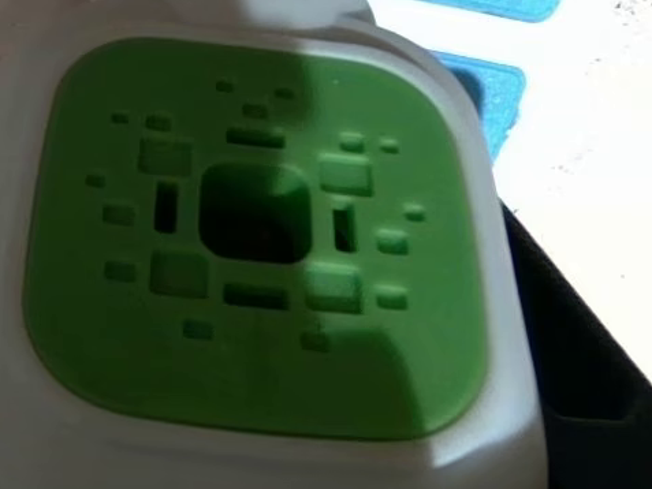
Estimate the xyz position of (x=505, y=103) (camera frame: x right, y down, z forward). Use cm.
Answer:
(3.2, -2.6, 17.3)

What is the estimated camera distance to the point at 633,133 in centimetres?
21.5

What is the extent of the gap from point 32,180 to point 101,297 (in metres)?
0.013

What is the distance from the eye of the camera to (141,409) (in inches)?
2.72

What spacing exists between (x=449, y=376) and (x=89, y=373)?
30mm

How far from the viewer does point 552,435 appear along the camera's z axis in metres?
0.090

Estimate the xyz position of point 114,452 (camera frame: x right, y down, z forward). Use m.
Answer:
(-0.016, 0.016, 0.067)

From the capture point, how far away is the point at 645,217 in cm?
22.3

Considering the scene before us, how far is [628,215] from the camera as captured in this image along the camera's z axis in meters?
0.222

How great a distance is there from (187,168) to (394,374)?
0.98 inches

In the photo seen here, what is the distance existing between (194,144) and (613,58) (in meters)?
0.148

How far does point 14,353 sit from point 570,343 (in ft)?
0.194

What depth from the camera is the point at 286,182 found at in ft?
0.275

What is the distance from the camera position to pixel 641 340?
23.3cm

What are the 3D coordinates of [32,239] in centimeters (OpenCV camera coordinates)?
(-2.5, 0.0, 7.3)

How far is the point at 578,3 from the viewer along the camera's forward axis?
166 millimetres

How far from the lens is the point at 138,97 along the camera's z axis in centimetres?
8.2
